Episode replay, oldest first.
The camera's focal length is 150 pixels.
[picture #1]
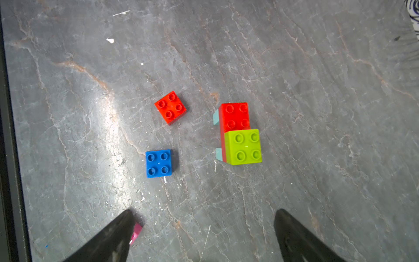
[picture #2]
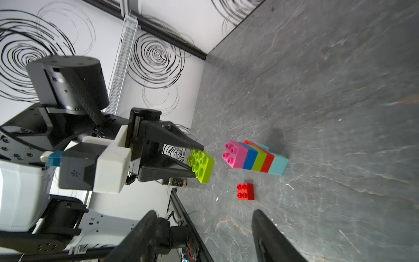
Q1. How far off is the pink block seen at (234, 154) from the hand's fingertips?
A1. 5.5 in.

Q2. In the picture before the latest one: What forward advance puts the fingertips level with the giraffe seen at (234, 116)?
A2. 3.8 in.

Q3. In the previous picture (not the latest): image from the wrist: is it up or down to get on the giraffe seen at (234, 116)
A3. Up.

